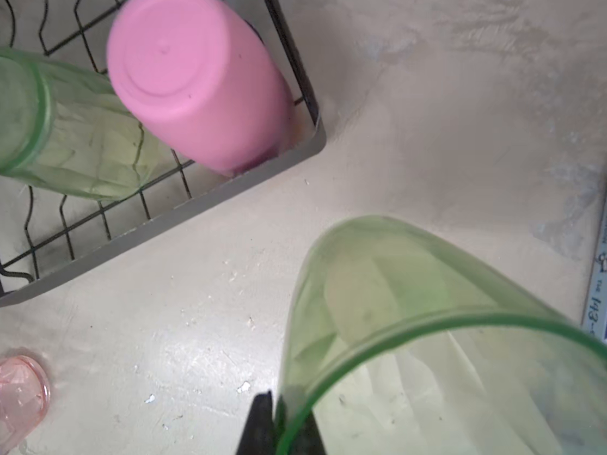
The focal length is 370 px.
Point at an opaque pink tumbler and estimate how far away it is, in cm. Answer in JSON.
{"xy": [195, 75], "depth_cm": 16.1}
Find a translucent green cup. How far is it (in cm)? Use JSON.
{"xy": [42, 125], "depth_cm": 19.7}
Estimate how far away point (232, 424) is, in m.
0.285
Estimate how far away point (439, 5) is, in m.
0.258
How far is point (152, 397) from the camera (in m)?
0.299
